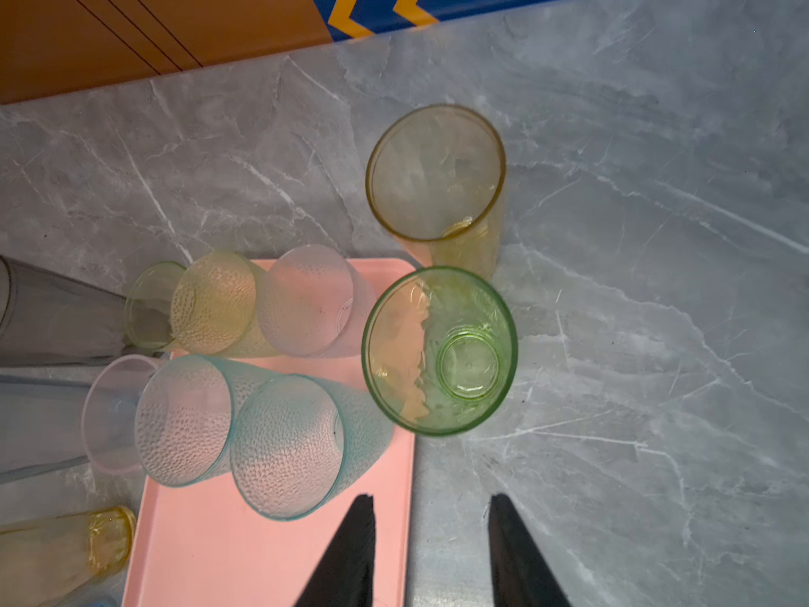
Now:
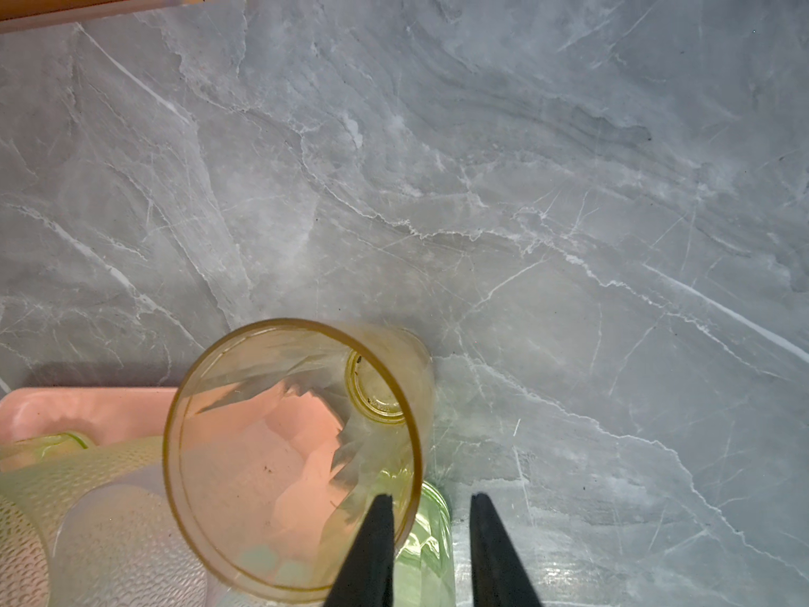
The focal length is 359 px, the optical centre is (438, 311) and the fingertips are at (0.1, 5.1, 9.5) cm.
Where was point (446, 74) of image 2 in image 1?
[515, 71]
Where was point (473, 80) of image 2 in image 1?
[533, 74]
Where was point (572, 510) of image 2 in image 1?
[602, 361]
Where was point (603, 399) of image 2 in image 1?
[627, 275]
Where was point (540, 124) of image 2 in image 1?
[578, 97]
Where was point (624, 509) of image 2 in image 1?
[646, 360]
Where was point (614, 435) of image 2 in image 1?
[637, 302]
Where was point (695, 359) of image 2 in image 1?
[700, 246]
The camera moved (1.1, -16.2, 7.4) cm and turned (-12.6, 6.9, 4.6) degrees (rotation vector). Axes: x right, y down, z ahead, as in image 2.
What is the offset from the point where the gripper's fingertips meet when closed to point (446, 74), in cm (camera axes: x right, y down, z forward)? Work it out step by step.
Match in image 1: (515, 71)
Lens distortion: small, but non-square pixels can throw off triangulation
Depth ≈ 24.2 cm
Right of the camera ≈ 0.6 cm
Down from the camera ≈ -14.9 cm
From the fingertips = (right, down, depth) - fingertips = (0.6, -14.9, 24.2) - (0.1, 5.1, 9.5) = (0.5, -20.0, 14.7) cm
Would the fingertips close on that exact spot? no
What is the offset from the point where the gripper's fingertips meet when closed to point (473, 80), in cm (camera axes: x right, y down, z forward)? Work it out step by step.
Match in image 1: (533, 74)
Lens distortion: small, but non-square pixels can throw off triangulation
Depth ≈ 24.1 cm
Right of the camera ≈ 2.3 cm
Down from the camera ≈ -14.4 cm
From the fingertips = (right, down, depth) - fingertips = (2.3, -14.4, 24.1) - (0.1, 5.1, 9.5) = (2.2, -19.5, 14.6) cm
Would the fingertips close on that exact spot? no
